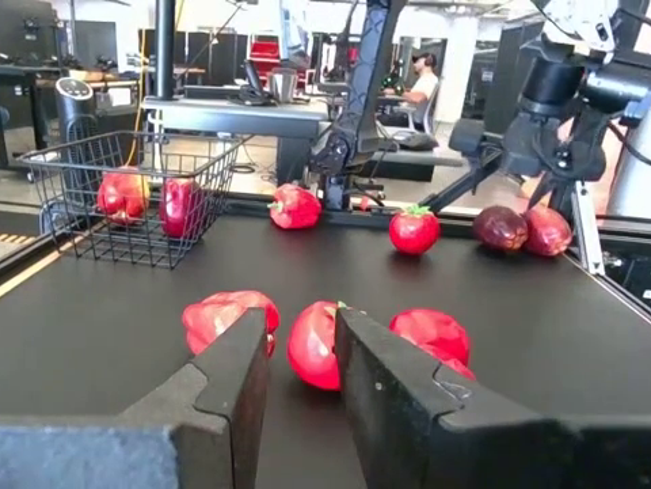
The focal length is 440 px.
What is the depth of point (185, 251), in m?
0.60
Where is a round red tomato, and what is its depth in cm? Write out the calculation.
Location: (414, 228)
Opposite edges: (391, 241), (437, 221)
Size in the image = √((437 − 391)² + (241 − 221)²) = 50 px
Actual size ≈ 6.8 cm
Depth = focal length × actual size ÷ size in the image = 440 × 6.8 ÷ 50 = 59.8 cm
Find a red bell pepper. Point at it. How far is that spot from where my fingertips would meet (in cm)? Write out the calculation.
Where the fingertips would meet: at (303, 326), depth ≈ 11.0 cm
Red bell pepper: at (296, 209), depth ≈ 69.0 cm
Ahead = object depth − fingertip depth = 69.0 − 11.0 = 58.0 cm
Right of the fingertips ≈ 4.2 cm
Down from the fingertips ≈ -8.0 cm
Total distance = √(ahead² + right² + down²) = √(58.0² + 4.2² + (-8.0)²) = 58.7 cm
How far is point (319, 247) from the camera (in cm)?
63.5
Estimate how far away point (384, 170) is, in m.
1.02
